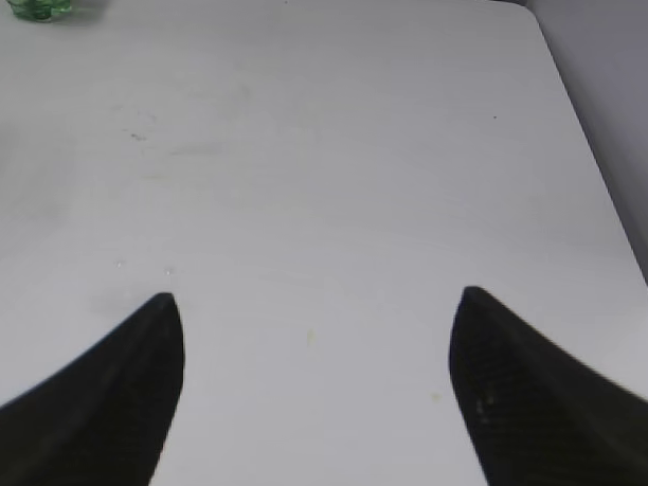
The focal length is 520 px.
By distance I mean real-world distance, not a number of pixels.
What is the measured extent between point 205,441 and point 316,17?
1.456ft

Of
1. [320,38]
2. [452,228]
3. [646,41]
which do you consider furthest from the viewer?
[320,38]

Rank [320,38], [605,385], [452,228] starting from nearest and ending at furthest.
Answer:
[605,385]
[452,228]
[320,38]

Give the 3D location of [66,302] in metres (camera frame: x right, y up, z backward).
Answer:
(-0.166, -0.038, -0.340)

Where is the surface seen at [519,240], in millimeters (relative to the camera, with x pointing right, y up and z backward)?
(152, 2, -406)

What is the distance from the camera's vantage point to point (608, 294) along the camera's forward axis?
38.4 cm

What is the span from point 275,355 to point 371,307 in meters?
0.073

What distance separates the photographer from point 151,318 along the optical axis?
0.103m

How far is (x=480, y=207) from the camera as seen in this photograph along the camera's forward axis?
422 millimetres

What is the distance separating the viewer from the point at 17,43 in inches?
19.13

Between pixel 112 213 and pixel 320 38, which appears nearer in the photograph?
pixel 112 213

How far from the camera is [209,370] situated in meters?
0.324

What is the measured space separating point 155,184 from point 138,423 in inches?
13.07

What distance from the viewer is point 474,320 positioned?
10.7cm

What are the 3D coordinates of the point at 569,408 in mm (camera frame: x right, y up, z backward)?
(35, -23, -75)

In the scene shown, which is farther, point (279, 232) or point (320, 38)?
point (320, 38)

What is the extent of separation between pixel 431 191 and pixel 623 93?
0.696 ft

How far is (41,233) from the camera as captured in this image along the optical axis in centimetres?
36.8

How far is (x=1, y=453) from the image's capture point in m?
0.064

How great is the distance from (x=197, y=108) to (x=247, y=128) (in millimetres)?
50

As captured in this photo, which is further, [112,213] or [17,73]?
[17,73]

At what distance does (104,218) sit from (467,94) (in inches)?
13.76

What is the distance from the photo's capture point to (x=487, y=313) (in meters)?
0.105
